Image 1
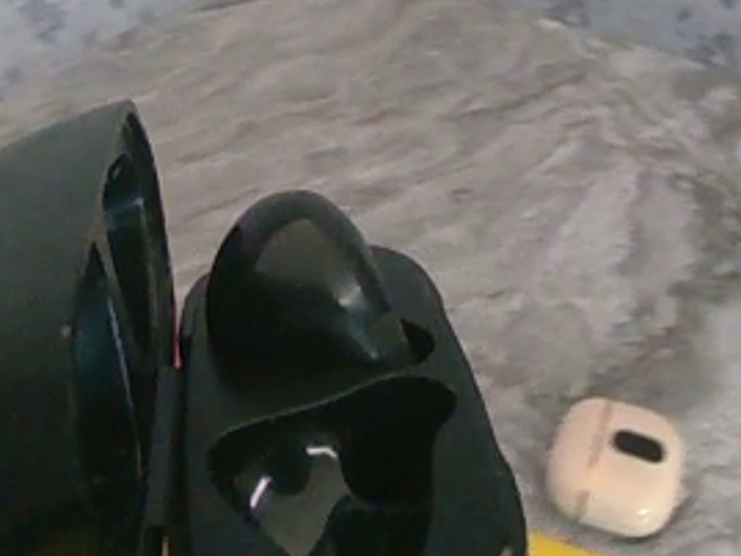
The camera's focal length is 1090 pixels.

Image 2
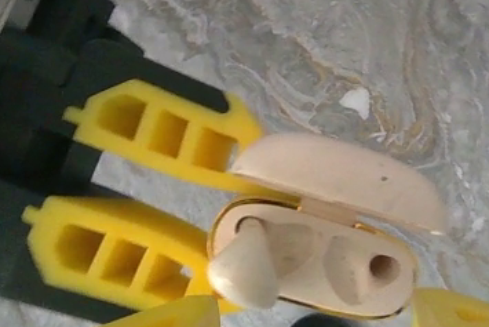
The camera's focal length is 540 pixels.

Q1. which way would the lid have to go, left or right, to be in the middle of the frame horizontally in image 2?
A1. left

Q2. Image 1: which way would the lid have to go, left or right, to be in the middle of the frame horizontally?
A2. right

